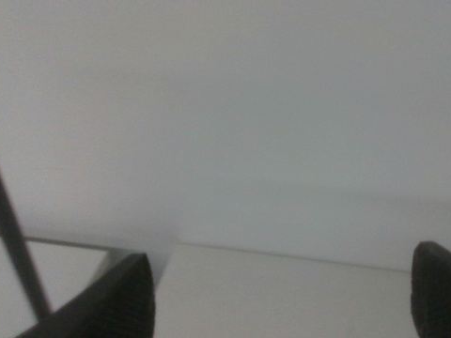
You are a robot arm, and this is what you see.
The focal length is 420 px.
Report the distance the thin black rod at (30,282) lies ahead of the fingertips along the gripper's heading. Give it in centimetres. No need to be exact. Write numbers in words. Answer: Twenty-six centimetres
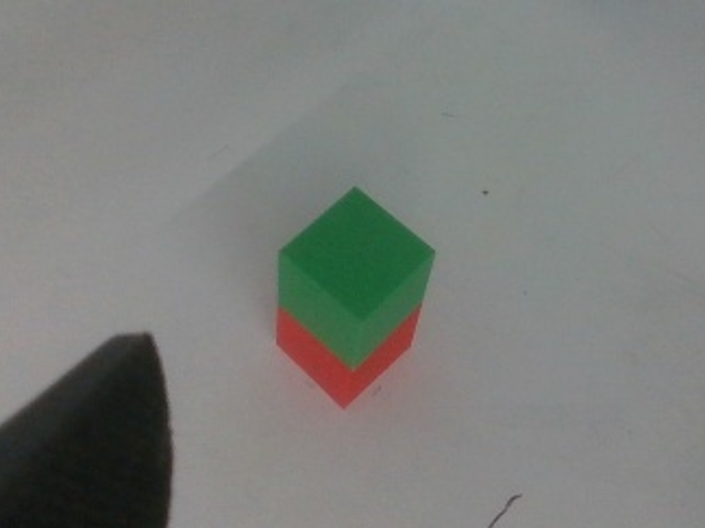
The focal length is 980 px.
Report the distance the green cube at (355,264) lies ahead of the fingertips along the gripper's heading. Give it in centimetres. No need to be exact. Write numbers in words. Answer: Twenty-seven centimetres
